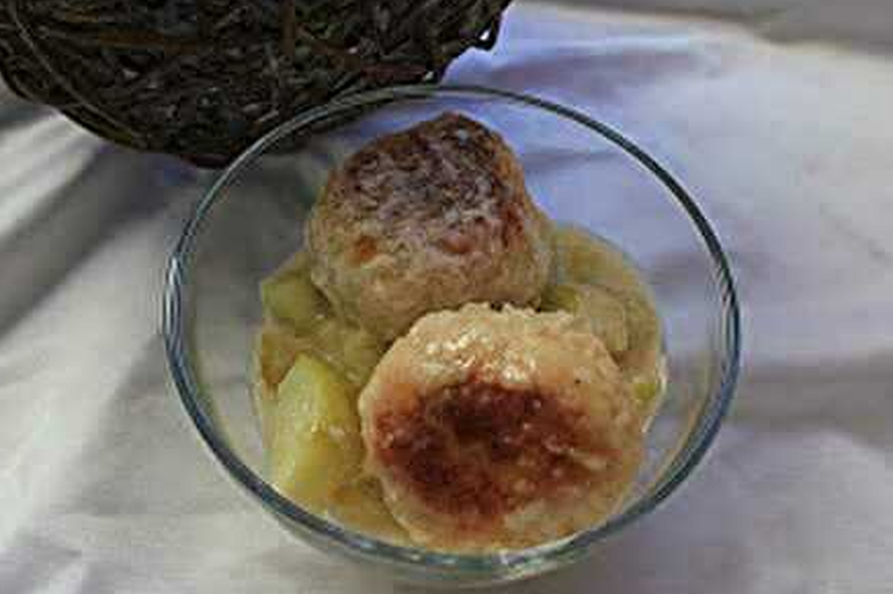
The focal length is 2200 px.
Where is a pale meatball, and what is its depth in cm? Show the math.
Location: (498, 429)
Opposite edges: (363, 425), (640, 435)
Size in the image = sqrt((640 - 363)^2 + (435 - 425)^2) = 277 px
Physical size ≈ 6.4 cm
Distance from the camera = focal length * physical size / size in the image = 2200 * 6.4 / 277 = 50.8 cm
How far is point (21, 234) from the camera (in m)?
0.609
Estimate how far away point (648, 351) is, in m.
0.557
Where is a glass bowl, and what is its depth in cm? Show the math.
Location: (558, 185)
Opposite edges: (168, 291), (734, 300)
Size in the image = sqrt((734 - 168)^2 + (300 - 291)^2) = 566 px
Physical size ≈ 14.7 cm
Distance from the camera = focal length * physical size / size in the image = 2200 * 14.7 / 566 = 57.1 cm
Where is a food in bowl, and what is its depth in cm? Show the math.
Location: (453, 353)
Opposite edges: (351, 156), (551, 537)
Size in the image = sqrt((551 - 351)^2 + (537 - 156)^2) = 430 px
Physical size ≈ 10.2 cm
Distance from the camera = focal length * physical size / size in the image = 2200 * 10.2 / 430 = 52.2 cm
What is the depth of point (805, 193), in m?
0.624
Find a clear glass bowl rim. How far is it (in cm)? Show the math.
Location: (404, 552)
Opposite edges: (162, 326), (736, 379)
Size in the image = sqrt((736 - 162)^2 + (379 - 326)^2) = 576 px
Physical size ≈ 13.4 cm
Distance from the camera = focal length * physical size / size in the image = 2200 * 13.4 / 576 = 51.2 cm
